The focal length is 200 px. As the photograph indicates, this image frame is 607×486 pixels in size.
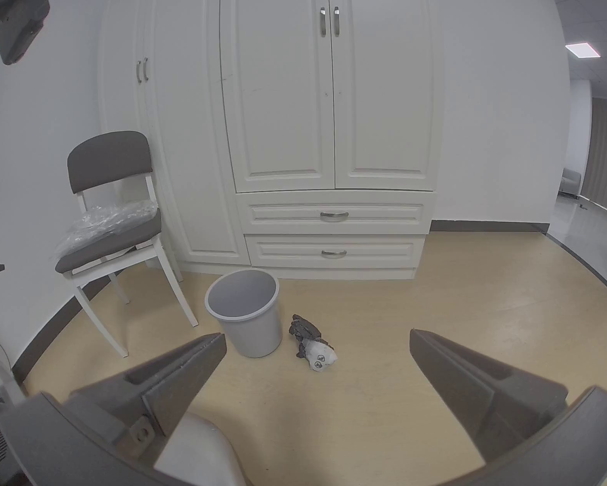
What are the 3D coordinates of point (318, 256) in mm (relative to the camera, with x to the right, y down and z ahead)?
(67, 62, 887)

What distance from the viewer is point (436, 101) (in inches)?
20.05

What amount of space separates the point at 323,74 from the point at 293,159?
317 millimetres

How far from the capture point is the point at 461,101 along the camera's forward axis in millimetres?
853

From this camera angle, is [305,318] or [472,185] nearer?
[305,318]

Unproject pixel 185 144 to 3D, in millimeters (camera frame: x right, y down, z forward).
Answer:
(-492, -397, 704)

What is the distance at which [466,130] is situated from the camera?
0.933m

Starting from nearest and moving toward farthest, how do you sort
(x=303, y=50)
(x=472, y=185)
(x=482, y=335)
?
(x=303, y=50) → (x=482, y=335) → (x=472, y=185)

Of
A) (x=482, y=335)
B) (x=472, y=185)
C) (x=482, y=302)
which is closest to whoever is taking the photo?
(x=482, y=335)

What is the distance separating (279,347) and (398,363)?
0.406 m

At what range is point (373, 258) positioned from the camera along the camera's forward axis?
85.5 cm

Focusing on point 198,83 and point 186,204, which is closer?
point 198,83

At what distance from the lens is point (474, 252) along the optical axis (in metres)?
1.028

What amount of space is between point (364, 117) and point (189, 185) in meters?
0.756

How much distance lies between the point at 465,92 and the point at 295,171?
122.3 centimetres

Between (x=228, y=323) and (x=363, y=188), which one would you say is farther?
(x=363, y=188)

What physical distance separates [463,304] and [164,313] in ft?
4.435

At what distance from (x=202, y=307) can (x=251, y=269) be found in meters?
0.386

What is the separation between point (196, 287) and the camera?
0.964 metres

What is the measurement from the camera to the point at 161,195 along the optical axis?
0.836 meters

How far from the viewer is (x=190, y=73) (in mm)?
557

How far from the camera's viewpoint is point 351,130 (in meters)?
0.615

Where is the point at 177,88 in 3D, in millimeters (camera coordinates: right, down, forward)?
(-509, -603, 588)
